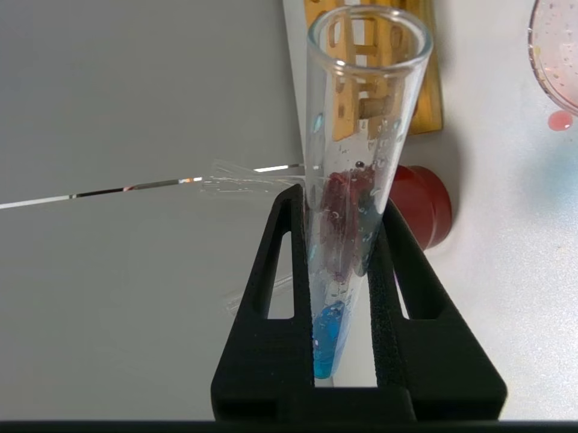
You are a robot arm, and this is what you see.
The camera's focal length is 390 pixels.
Query: depth from camera for point (87,374)
Use a full sentence.
Result: The distance from the camera to point (87,374) comes out to 39.9 centimetres.
Query: Need to know the nearer one: point (270,101) or point (109,124). Use a full sentence.
Result: Comparing point (270,101) with point (109,124), the nearer to the camera is point (109,124).
Query: what's the gap in depth from point (559,240) to point (71,163)
Use a full sentence.
Result: The camera's distance to point (71,163) is greater than its distance to point (559,240) by 15.1 centimetres.
Query: Please tell me the depth of point (166,51) as seen from the camera. Use a full sentence.
Result: From where the picture was taken, point (166,51) is about 41.1 centimetres away.
Query: what depth is point (302,85) at
Use a full sentence.
Result: The range from the camera to point (302,85) is 45.4 centimetres.
Query: Tell me how far it is between point (71,163) and point (270,101). Use a full sentence.
Result: The 3D distance between point (71,163) and point (270,101) comes to 22.6 centimetres.
